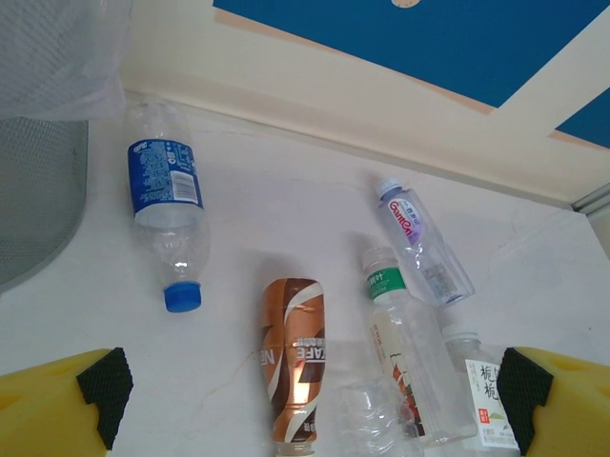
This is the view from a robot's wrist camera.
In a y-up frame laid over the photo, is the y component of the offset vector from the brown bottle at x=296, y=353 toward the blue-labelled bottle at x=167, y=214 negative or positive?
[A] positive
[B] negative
A
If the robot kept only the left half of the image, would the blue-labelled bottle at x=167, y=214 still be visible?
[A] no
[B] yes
B
